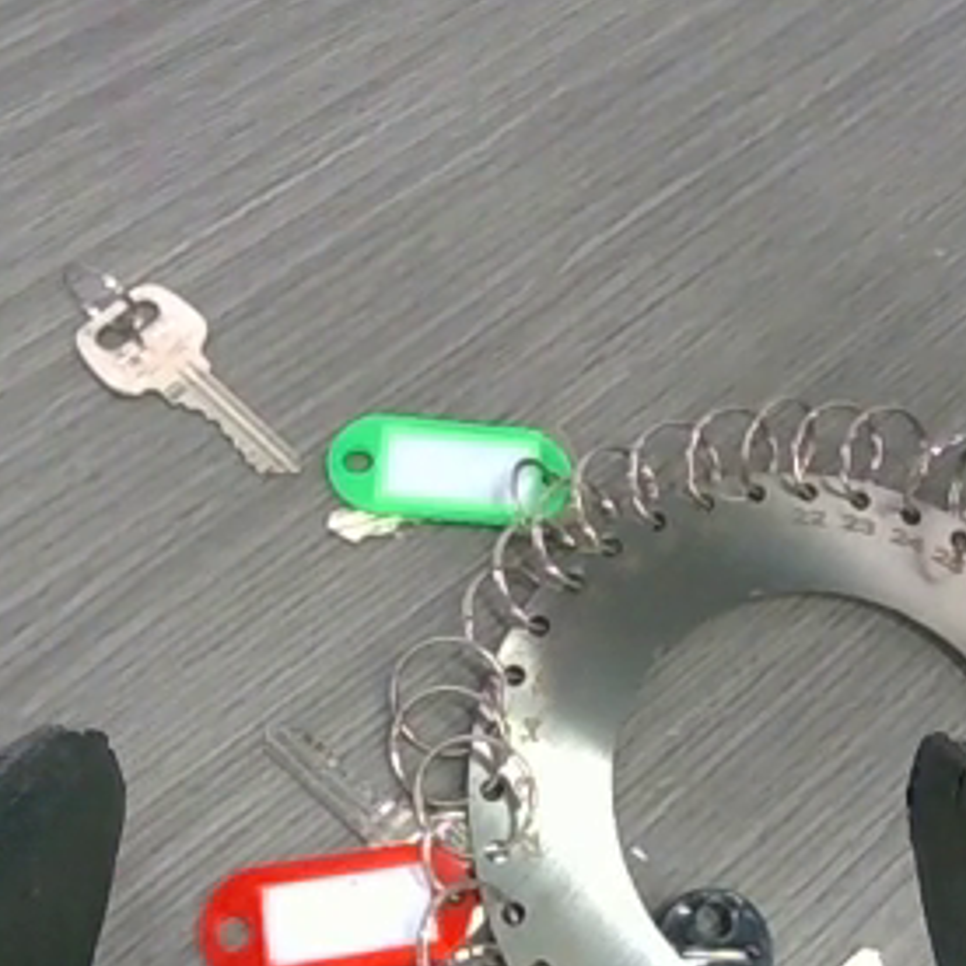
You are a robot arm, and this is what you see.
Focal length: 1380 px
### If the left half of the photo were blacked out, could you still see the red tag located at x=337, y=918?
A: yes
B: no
B

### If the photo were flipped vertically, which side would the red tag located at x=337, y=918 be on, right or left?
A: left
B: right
A

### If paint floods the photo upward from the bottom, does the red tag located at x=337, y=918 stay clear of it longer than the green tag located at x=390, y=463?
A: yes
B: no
B

